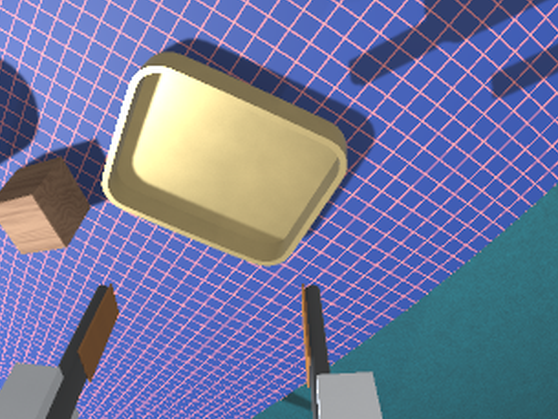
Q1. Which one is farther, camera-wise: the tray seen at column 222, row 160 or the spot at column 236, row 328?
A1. the spot at column 236, row 328

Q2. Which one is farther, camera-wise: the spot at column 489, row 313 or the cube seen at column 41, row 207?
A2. the spot at column 489, row 313

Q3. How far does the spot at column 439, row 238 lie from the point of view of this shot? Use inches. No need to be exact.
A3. 12 inches

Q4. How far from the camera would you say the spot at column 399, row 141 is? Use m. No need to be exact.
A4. 0.26 metres

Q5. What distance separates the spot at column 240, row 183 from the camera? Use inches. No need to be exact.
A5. 11 inches

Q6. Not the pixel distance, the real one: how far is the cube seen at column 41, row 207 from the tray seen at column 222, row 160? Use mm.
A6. 112 millimetres

